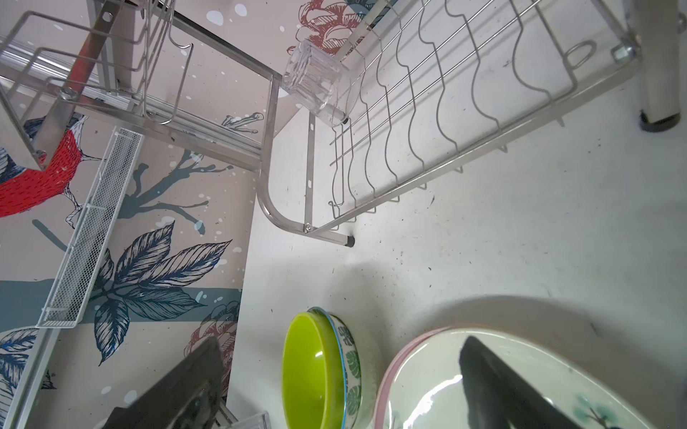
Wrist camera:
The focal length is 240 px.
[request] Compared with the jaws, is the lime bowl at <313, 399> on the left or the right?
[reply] left
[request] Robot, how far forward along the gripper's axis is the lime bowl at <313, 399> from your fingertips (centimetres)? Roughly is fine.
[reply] about 9 centimetres
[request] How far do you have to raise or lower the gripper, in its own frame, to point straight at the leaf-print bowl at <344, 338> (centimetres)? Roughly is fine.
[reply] down 12 centimetres
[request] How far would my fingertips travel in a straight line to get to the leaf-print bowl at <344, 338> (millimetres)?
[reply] about 155 millimetres
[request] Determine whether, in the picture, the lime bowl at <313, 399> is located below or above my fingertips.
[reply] below
